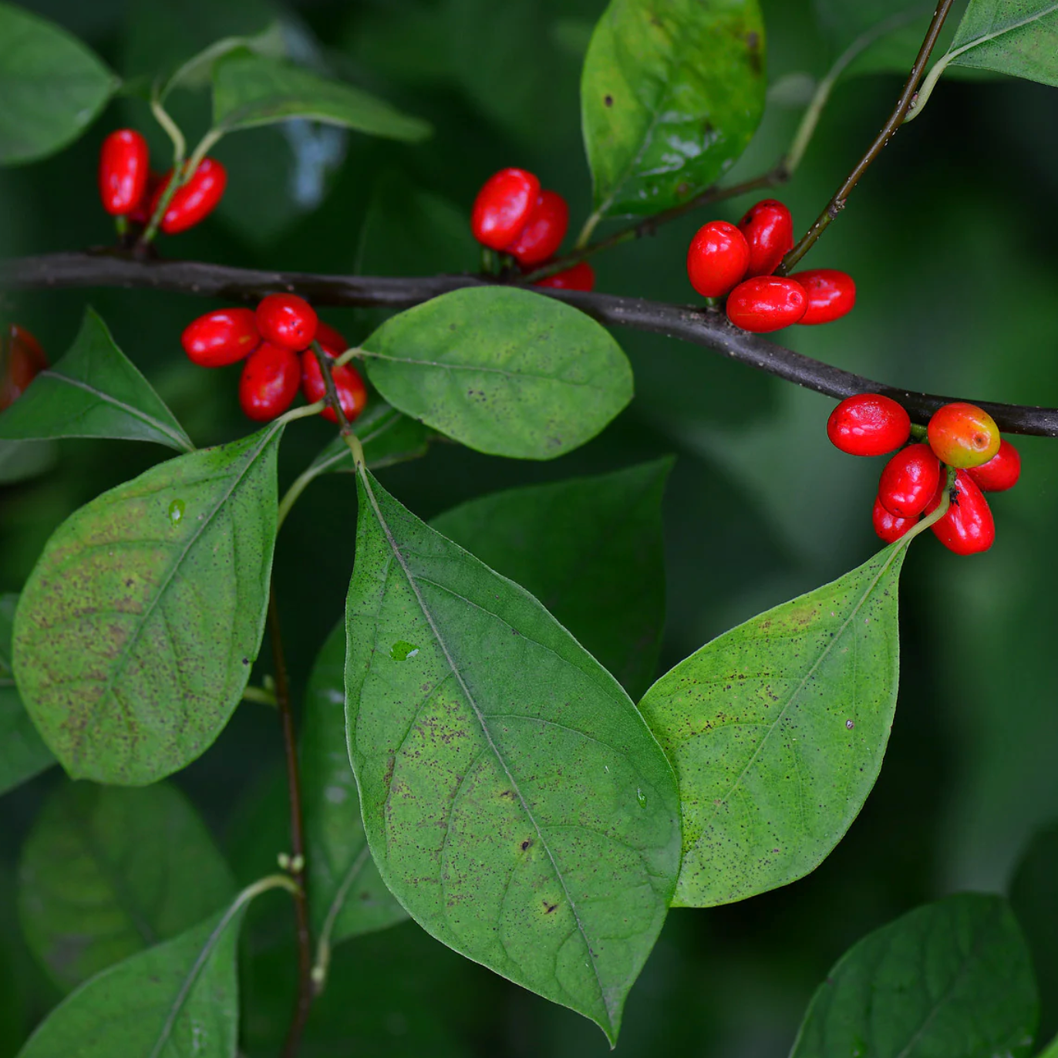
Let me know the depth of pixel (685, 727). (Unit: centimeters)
14.5 cm
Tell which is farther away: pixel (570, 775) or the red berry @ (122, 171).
the red berry @ (122, 171)
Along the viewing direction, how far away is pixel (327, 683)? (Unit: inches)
7.2 in
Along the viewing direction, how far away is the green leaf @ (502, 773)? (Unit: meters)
0.142 m
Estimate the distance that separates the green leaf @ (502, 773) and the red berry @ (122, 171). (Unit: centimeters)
8.6 cm
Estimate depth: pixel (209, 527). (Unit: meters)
0.152 m
